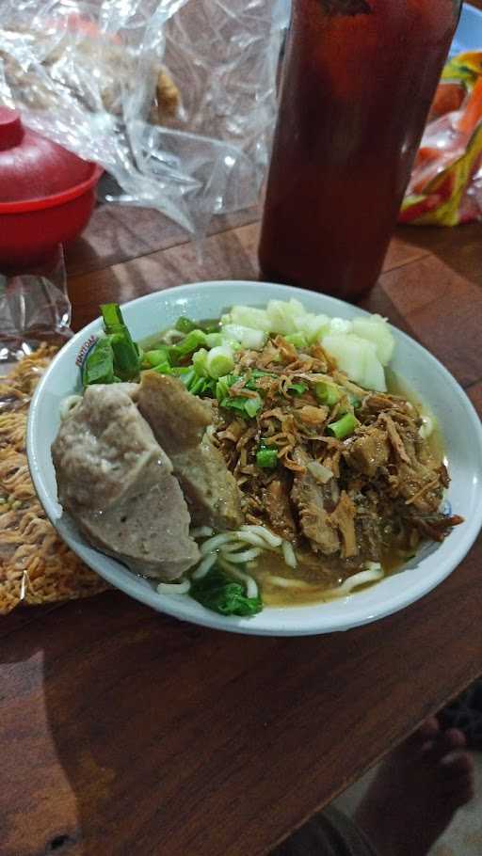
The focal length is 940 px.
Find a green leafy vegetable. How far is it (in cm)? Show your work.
Position in the image: (120, 342)
Endpoints: (107, 303), (132, 379)
Size in the image = √((132 - 107)² + (379 - 303)²) = 80 px
True size ≈ 3.3 cm
Distance from the camera = focal length × true size / size in the image = 940 × 3.3 / 80 = 38.8 cm
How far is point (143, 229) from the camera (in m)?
0.525
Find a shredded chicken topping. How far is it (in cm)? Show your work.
Position in the image: (358, 464)
Endpoints: (235, 373), (441, 539)
Size in the image = √((441 - 235)² + (539 - 373)²) = 265 px
True size ≈ 10.4 cm
Distance from the camera = focal length × true size / size in the image = 940 × 10.4 / 265 = 36.9 cm
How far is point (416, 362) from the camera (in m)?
0.420
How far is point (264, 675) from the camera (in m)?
0.344
